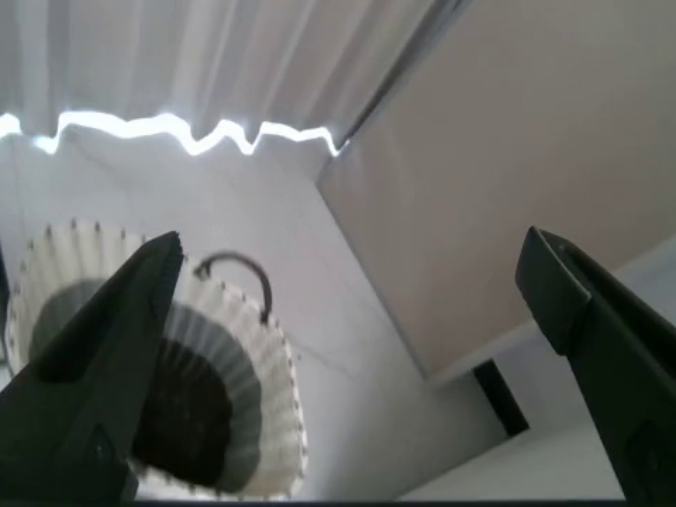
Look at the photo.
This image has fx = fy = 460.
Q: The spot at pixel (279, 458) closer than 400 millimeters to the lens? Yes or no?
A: no
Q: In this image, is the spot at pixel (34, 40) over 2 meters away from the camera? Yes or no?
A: no
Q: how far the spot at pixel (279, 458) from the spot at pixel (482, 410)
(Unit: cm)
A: 96.3 centimeters
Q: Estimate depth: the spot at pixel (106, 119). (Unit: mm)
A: 1373 millimeters
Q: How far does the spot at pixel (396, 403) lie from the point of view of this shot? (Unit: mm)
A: 1346 millimeters
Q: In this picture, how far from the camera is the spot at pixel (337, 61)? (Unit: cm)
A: 156.0 centimeters
